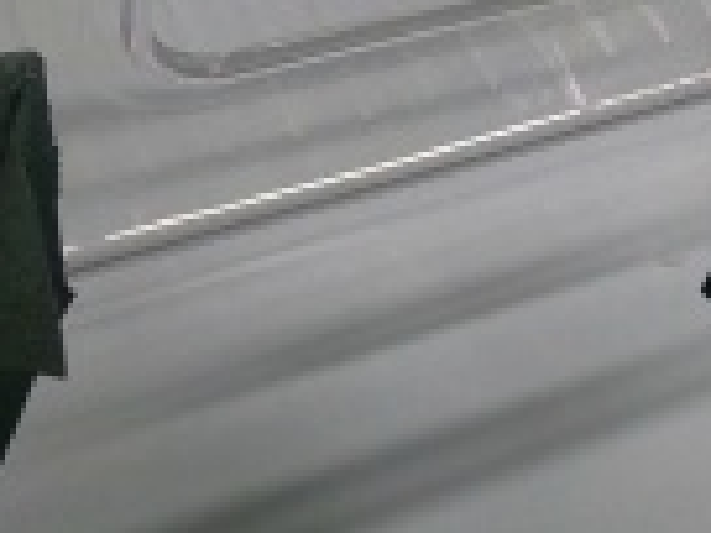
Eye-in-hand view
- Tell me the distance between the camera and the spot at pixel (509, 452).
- Depth: 5.7 inches.
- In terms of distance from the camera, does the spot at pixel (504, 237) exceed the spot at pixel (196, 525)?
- yes
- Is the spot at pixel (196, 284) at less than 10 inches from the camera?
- yes
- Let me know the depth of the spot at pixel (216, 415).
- I'd say 5.6 inches.
